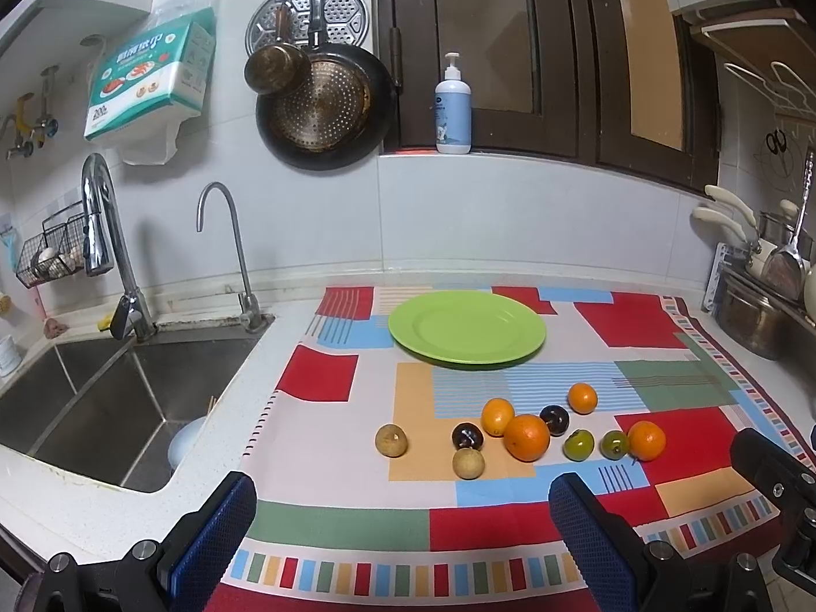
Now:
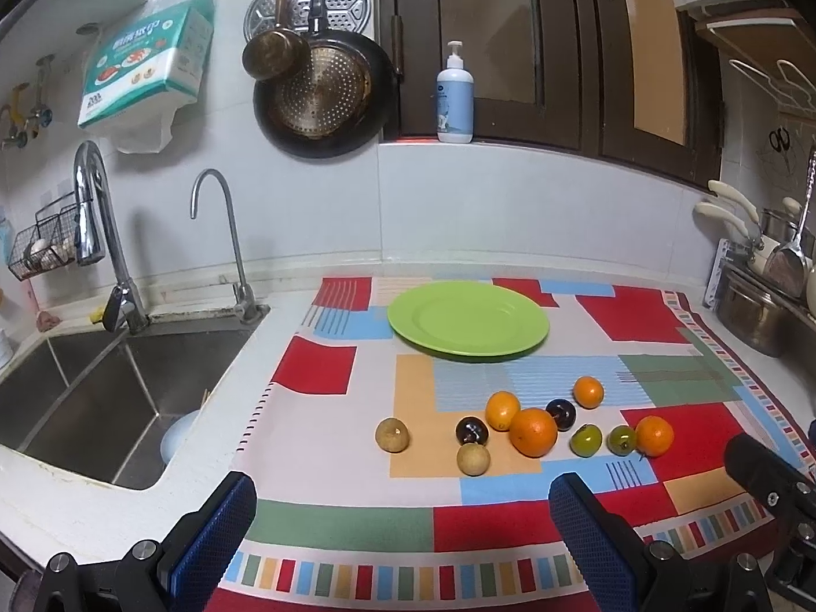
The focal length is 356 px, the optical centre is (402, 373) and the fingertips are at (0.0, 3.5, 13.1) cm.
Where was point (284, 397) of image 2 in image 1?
[287, 404]
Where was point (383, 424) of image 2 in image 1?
[382, 430]
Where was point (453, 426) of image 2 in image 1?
[450, 432]
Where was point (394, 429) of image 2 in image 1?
[393, 435]
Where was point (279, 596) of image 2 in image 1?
[282, 592]
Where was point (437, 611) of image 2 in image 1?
[432, 606]
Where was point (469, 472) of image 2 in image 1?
[465, 475]
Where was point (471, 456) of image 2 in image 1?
[466, 461]
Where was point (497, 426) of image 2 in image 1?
[492, 432]
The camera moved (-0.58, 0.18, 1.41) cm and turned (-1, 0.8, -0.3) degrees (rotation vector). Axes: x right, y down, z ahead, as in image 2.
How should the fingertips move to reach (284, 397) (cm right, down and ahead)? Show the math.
In image 1: (287, 404)
Lens distortion: small
Without the rotation = (287, 404) rotated by (1, -0.8, 0.3) degrees = (282, 397)
Disparity in x = 282 - 284 = -2 px, too small to triangulate
Depth by eye ~ 34.6 cm
Right of the camera ~ -12.0 cm
Down from the camera ~ 2.4 cm
Offset = (right, down, depth) - fingertips = (-12.0, 2.4, 34.6) - (0.0, 3.5, 13.1) = (-12.0, -1.1, 21.5) cm
Between the fingers? no
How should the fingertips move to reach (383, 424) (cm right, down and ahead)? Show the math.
In image 1: (382, 430)
Lens distortion: small
Without the rotation = (382, 430) rotated by (1, -0.8, 0.3) degrees = (377, 424)
Disparity in x = 377 - 383 = -6 px, too small to triangulate
Depth by eye ~ 29.2 cm
Right of the camera = (x - centre x) * depth / focal length = (383 - 402) * 29.2 / 356 = -1.6 cm
Down from the camera = (y - centre y) * depth / focal length = (424 - 373) * 29.2 / 356 = 4.2 cm
Offset = (right, down, depth) - fingertips = (-1.6, 4.2, 29.2) - (0.0, 3.5, 13.1) = (-1.6, 0.7, 16.1) cm
Between the fingers? no
